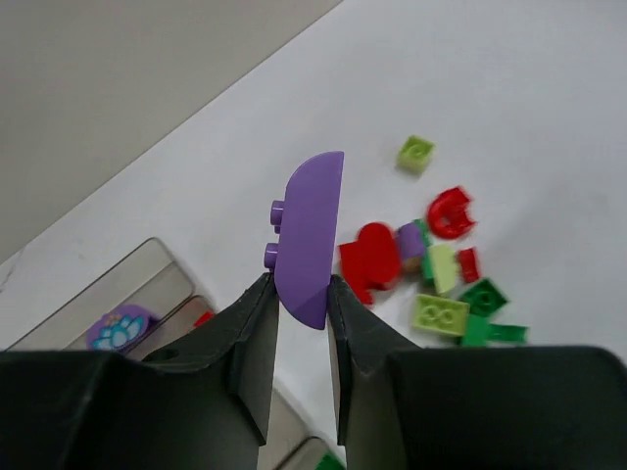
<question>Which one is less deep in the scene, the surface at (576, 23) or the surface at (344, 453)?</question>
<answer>The surface at (344, 453).</answer>
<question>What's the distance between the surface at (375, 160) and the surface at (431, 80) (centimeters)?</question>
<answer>14.3 cm.</answer>
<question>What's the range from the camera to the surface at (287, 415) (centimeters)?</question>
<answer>35.8 cm.</answer>
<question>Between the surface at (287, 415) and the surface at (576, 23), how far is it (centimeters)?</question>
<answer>61.7 cm.</answer>
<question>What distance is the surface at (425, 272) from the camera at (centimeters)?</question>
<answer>36.7 cm.</answer>
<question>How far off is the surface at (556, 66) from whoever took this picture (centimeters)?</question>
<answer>49.1 cm.</answer>
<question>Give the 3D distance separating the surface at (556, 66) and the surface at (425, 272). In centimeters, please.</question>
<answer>35.2 cm.</answer>
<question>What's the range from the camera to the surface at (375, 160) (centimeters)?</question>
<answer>45.8 cm.</answer>
